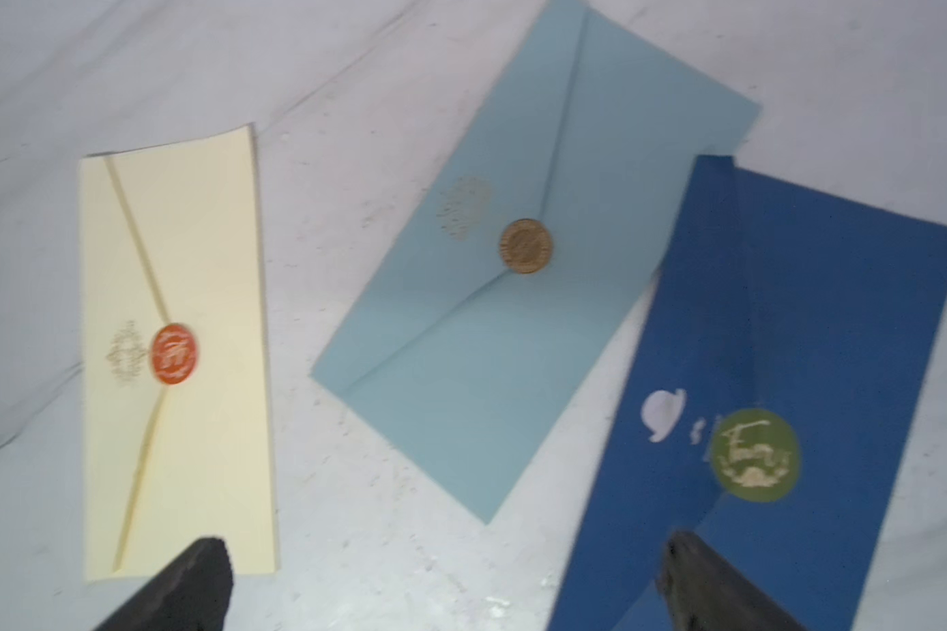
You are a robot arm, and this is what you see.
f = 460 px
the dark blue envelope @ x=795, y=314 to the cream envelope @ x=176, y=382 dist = 30.9 cm
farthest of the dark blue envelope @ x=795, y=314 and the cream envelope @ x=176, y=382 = The cream envelope
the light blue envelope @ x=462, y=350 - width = 11.1 cm
